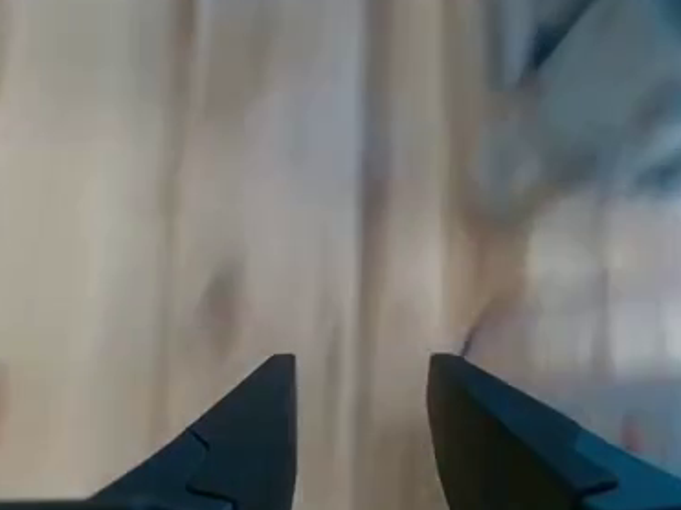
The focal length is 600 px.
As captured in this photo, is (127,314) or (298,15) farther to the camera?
(298,15)

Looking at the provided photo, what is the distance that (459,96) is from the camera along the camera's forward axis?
1.067 feet

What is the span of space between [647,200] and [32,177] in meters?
0.317

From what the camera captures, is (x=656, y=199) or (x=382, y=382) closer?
(x=382, y=382)

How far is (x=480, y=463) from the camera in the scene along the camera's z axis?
0.081 metres

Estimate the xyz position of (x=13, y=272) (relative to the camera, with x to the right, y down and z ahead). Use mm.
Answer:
(-157, 8, 277)

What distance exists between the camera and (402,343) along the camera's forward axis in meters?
0.291

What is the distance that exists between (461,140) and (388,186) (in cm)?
4.8

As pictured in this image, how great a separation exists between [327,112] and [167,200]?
94mm

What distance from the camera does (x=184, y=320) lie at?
0.281 m

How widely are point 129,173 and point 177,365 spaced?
9.9 centimetres

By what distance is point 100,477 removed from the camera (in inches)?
10.25

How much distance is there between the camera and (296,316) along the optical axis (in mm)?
288

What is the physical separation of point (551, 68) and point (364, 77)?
10.3 cm

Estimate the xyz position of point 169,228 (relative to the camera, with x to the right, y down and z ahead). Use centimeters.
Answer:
(-8.4, -1.3, 29.1)

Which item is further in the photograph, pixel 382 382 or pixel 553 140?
pixel 553 140

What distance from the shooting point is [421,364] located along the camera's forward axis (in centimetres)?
28.9

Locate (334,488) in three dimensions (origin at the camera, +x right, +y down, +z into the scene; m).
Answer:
(-0.003, 0.108, 0.271)

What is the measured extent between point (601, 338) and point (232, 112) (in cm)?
22.0

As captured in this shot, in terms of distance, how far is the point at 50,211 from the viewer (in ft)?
0.939

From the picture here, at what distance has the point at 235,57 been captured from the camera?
31.7 cm
